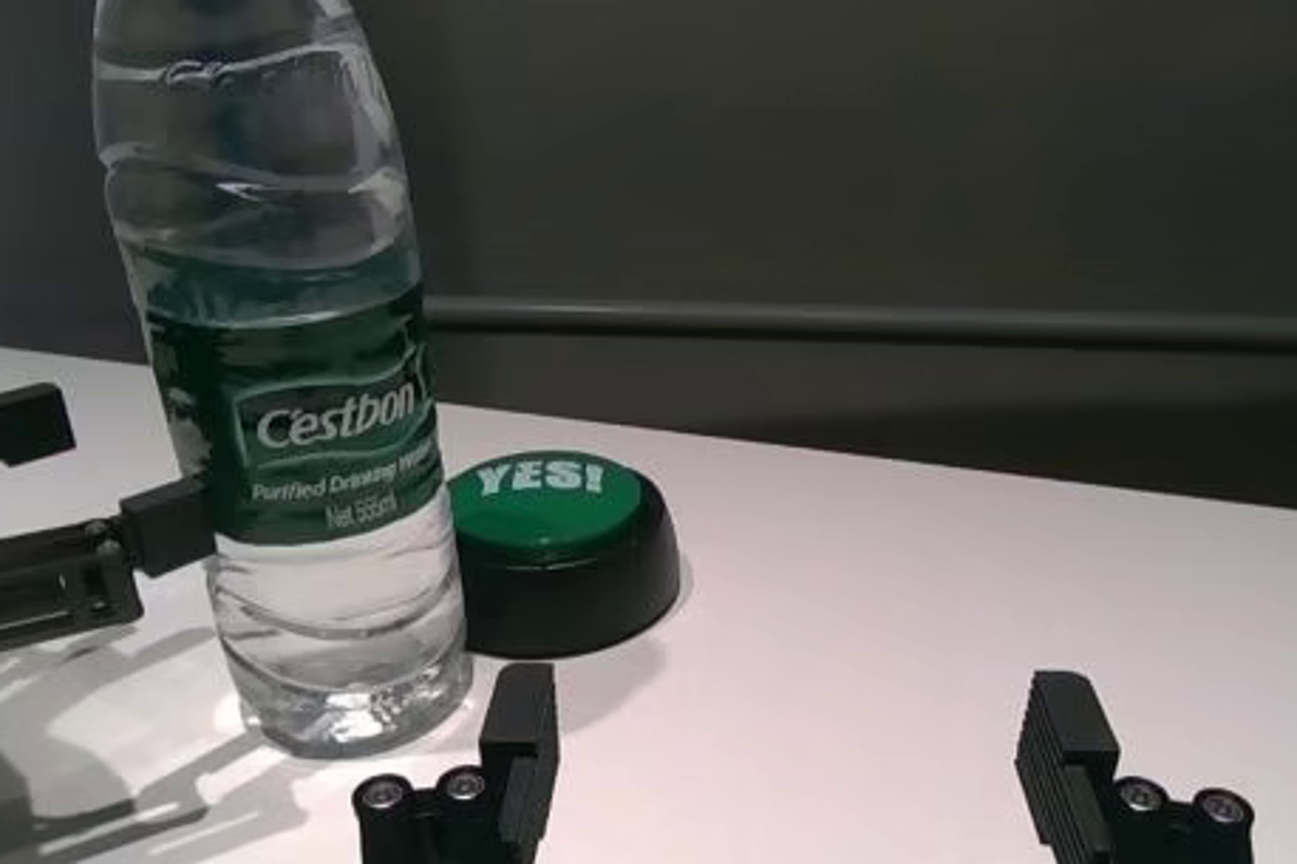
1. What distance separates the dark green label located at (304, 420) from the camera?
237 mm
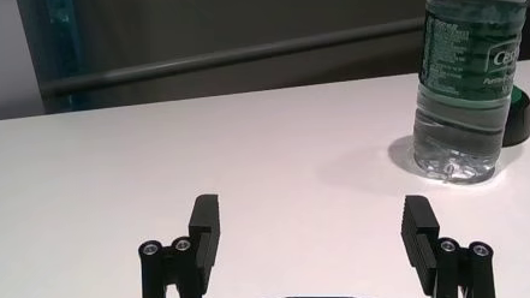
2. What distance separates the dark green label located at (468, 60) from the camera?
298 mm
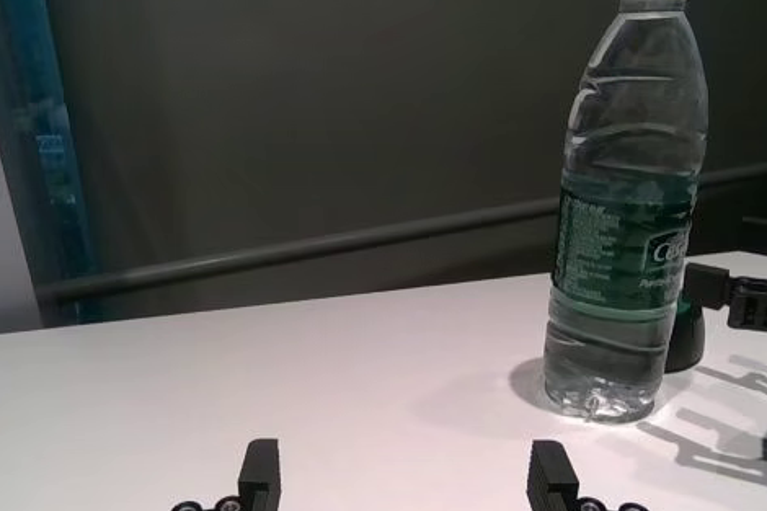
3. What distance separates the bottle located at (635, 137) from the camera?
278 mm
